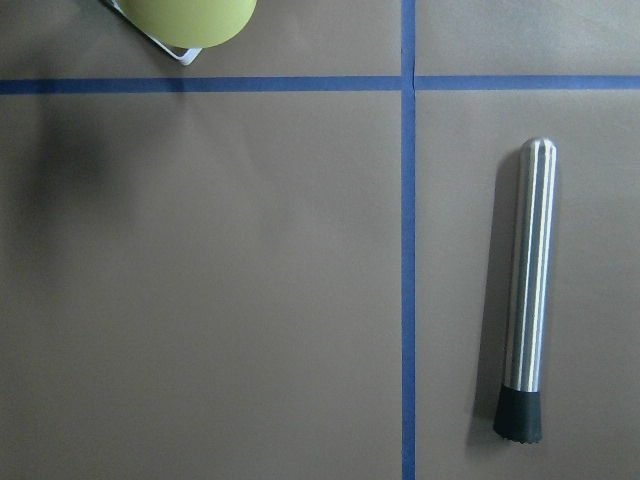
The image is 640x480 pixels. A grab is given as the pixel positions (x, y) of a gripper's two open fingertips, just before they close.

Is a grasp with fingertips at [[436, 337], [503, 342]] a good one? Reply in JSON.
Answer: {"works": false, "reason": "finger_hits_object"}

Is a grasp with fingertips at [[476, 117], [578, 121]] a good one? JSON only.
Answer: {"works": false, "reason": "misses"}

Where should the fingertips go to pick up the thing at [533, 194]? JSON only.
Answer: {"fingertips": [[492, 286], [555, 289]]}

